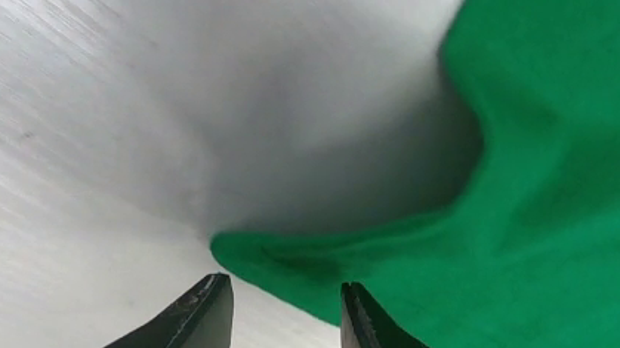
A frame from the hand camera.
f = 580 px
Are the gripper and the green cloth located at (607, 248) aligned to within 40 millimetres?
no

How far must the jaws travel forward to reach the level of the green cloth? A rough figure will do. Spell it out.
twenty-nine millimetres

